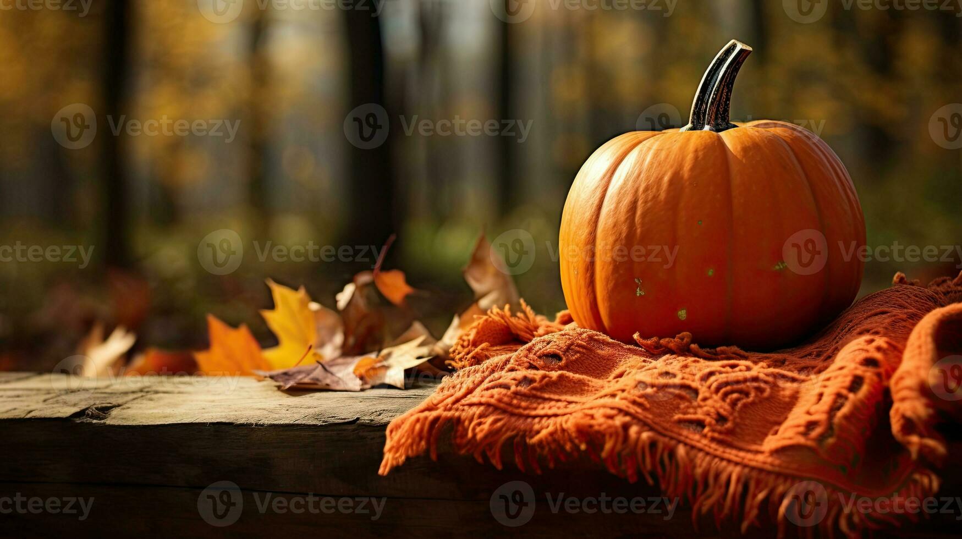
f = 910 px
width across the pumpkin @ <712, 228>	9 inches
